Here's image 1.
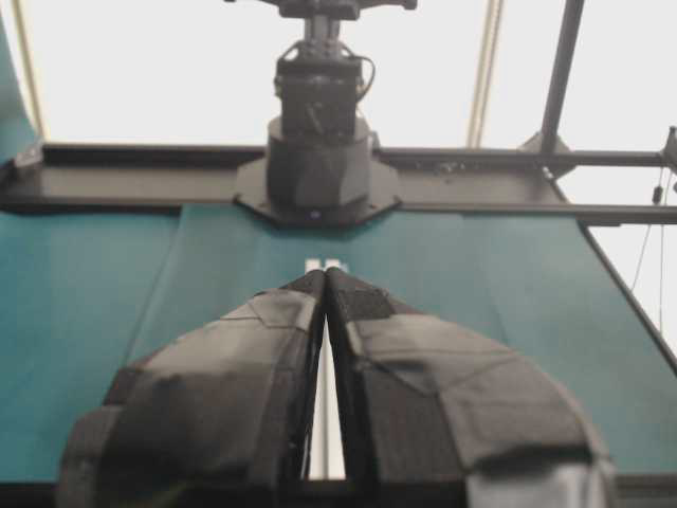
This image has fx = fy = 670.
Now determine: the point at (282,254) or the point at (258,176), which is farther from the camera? The point at (258,176) sits farther back.
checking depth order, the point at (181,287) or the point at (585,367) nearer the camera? Looks like the point at (585,367).
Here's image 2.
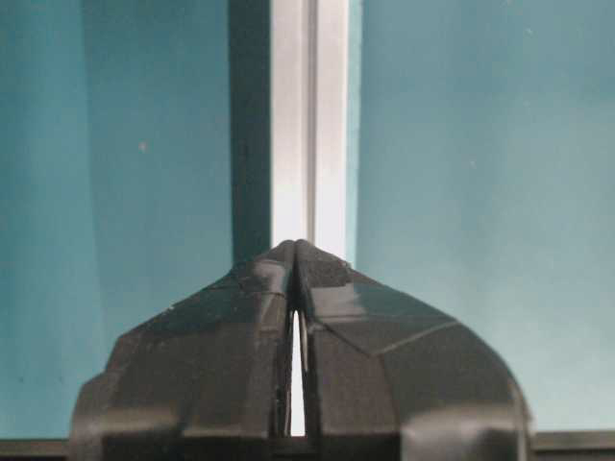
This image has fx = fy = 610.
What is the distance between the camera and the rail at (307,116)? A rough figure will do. Looks like 28 cm.
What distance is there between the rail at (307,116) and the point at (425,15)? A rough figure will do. That's roughly 8 cm.
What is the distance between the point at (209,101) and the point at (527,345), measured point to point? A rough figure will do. Just about 21 cm.
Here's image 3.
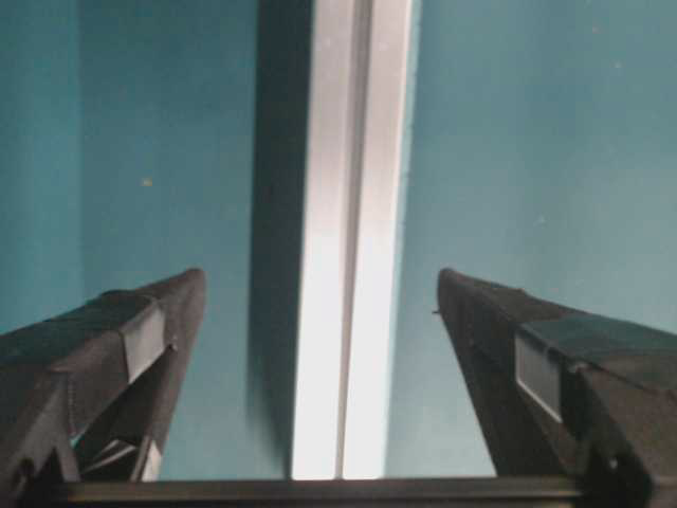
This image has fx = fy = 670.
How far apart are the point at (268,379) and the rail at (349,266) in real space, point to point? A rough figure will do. Looks like 6 cm.
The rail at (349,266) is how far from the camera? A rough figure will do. About 26 cm from the camera.
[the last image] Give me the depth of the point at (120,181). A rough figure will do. 27 cm from the camera.
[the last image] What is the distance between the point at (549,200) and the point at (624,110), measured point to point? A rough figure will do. Approximately 5 cm.
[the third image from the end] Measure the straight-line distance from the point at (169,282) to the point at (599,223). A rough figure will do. About 49 cm, straight-line.
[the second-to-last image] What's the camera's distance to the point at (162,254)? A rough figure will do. I'd say 31 cm.
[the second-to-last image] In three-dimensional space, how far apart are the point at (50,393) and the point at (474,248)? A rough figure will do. Best guess: 24 cm.
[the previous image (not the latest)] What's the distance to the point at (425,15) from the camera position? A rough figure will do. 29 cm or so.
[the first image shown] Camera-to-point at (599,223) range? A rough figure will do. Around 77 cm.
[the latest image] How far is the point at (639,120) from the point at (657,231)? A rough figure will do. The distance is about 5 cm.
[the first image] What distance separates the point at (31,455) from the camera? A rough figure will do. It's about 43 cm away.
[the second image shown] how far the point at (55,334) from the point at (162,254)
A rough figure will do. Estimated: 7 cm.
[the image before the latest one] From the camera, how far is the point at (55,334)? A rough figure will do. 32 cm or so.
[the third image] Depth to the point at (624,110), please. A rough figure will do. Depth: 27 cm.
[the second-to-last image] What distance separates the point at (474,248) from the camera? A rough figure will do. 31 cm or so.
